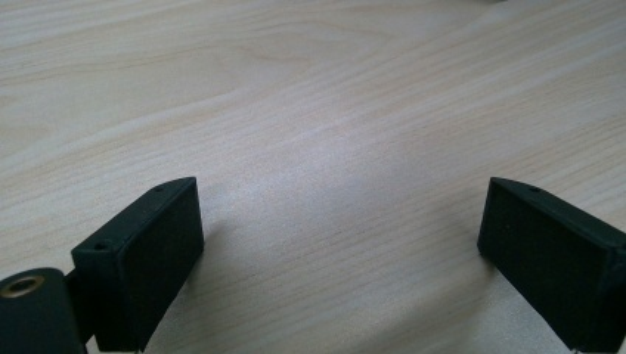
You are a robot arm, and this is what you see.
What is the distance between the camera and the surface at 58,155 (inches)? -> Somewhere near 4.7 in.
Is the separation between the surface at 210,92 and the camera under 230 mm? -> yep
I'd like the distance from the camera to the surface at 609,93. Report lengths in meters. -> Estimated at 0.135 m.
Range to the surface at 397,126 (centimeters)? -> The camera is 12.6 cm from the surface at 397,126.
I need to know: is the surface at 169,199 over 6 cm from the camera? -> yep
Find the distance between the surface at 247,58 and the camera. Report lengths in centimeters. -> Roughly 14.2 cm.
